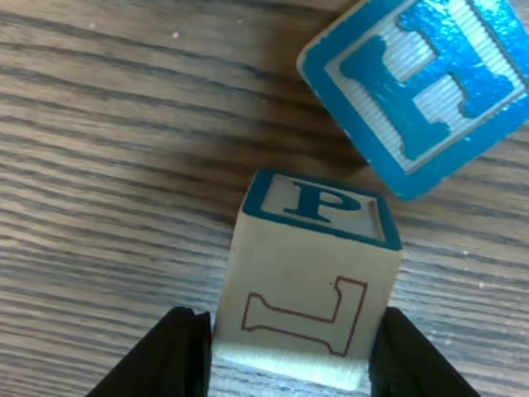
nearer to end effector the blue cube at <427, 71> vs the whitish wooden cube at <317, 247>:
whitish wooden cube
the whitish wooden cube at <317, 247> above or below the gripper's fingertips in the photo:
above
